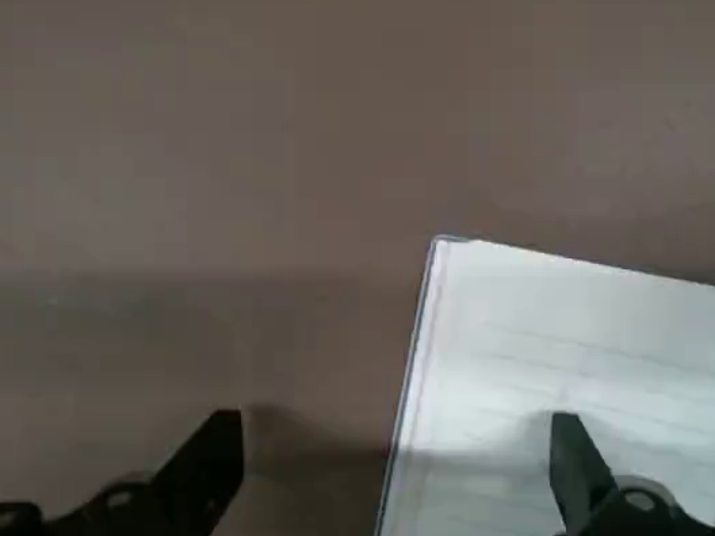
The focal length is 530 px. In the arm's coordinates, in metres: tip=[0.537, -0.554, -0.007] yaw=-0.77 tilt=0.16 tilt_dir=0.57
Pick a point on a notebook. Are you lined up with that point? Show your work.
Notebook: pixel (712, 391)
Where the gripper would land: (399, 420)
Error right in the image ~ 0.089 m
Error up in the image ~ 0.011 m
Image right, in the arm's axes = (cos(yaw), sin(yaw)) = (cos(-0.77), sin(-0.77)) = (0.718, -0.696)
Image up, in the arm's axes = (-sin(yaw), cos(yaw)) = (0.696, 0.718)
Move = error right * image right + error up * image up = 0.089 * (0.718, -0.696) + 0.011 * (0.696, 0.718) = (0.072, -0.054) m
New position = tip + move = (0.537, -0.554) + (0.072, -0.054) = (0.609, -0.608) m
Length of the move = sqrt(0.072**2 + (-0.054)**2) = 0.090 m
Lined up (within 0.02 m)? 0.090 >= 0.02, so no
